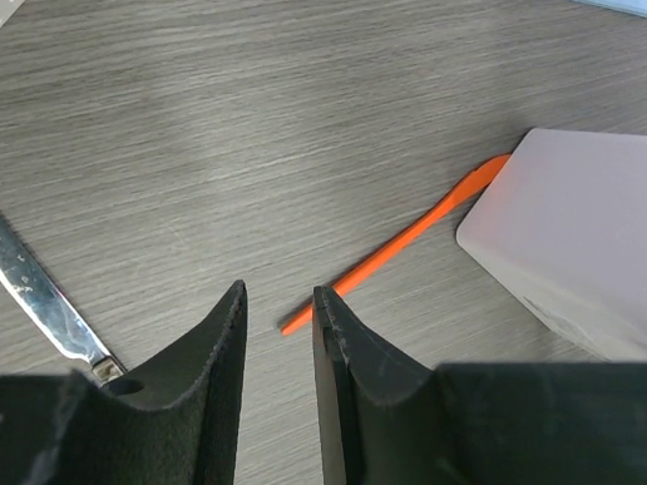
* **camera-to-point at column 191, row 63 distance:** 22.6 centimetres
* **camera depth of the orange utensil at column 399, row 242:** 30.0 centimetres
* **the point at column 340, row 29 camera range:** 25.1 centimetres
